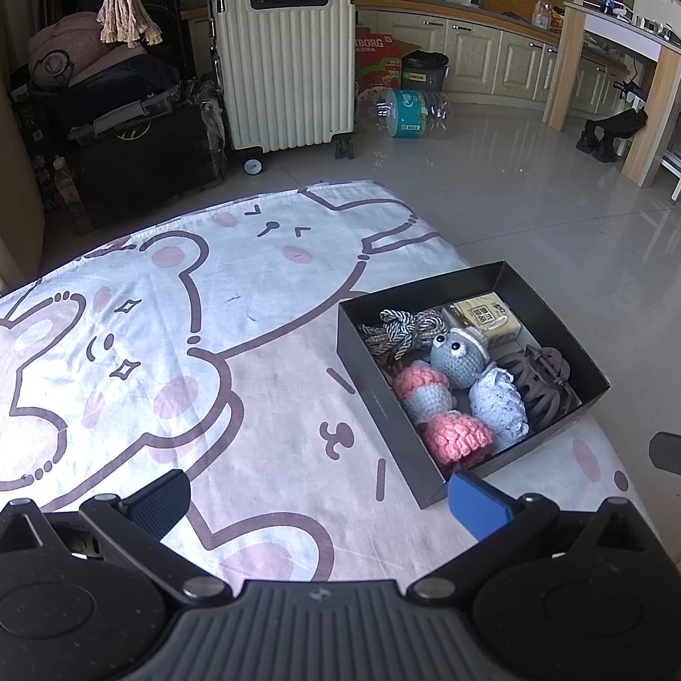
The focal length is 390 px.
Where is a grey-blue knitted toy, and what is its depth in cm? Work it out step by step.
Position in the image: (461, 351)
Edge pixels: (442, 334), (481, 374)
Apparent span = √((481 - 442)² + (374 - 334)²) = 56 px
Physical span ≈ 4.9 cm
Depth = focal length · physical span / apparent span = 390 · 4.9 / 56 = 34.1 cm
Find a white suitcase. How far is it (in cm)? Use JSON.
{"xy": [283, 57], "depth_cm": 70.7}
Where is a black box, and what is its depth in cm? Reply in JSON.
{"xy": [461, 284], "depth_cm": 37.3}
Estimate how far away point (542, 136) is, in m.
1.258
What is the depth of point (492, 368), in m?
0.324
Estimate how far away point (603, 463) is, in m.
0.314
